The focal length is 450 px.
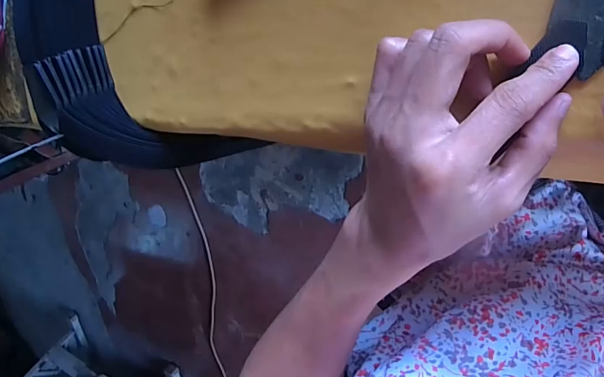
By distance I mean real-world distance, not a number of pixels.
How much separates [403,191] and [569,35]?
4.33 inches

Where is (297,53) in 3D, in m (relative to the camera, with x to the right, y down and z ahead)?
(-0.005, -0.075, 0.247)

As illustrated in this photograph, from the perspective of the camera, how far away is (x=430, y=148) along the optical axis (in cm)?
17.4

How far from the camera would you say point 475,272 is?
1.202 ft

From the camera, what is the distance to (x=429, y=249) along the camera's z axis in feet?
0.703

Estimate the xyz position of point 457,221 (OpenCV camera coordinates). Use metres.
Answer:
(0.070, 0.016, 0.194)

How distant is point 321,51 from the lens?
0.241 metres

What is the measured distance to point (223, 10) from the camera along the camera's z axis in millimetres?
255

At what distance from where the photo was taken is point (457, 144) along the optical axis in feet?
0.559

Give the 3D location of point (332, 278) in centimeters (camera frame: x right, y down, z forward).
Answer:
(1.7, 5.5, 27.2)

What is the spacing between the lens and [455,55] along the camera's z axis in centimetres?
16.8

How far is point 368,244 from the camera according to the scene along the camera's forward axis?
245mm

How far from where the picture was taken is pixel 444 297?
1.204ft
